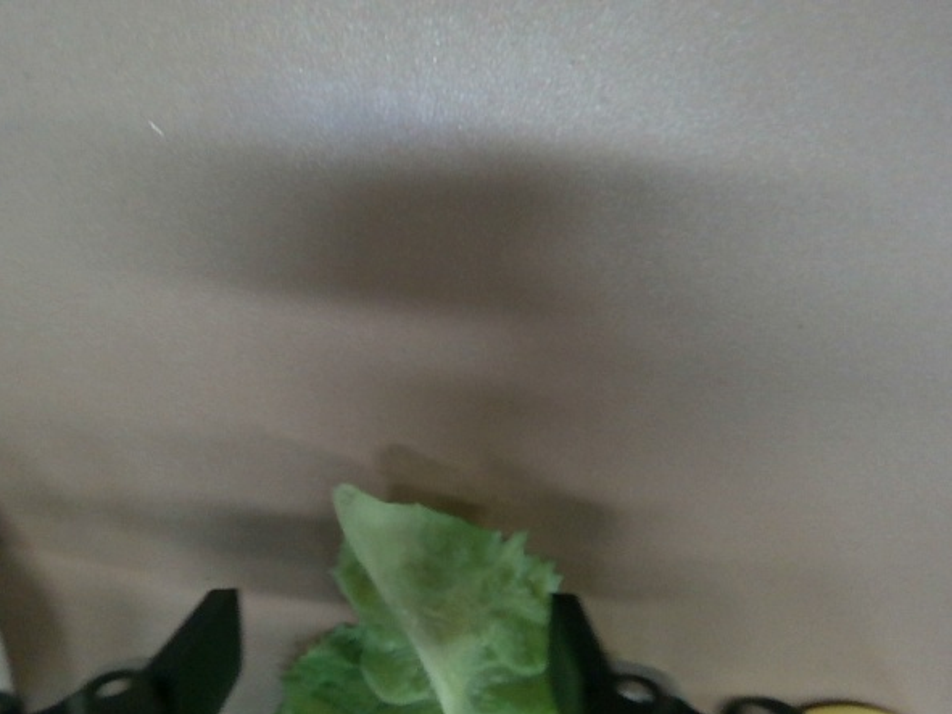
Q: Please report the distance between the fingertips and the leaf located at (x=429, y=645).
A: 1.1 cm
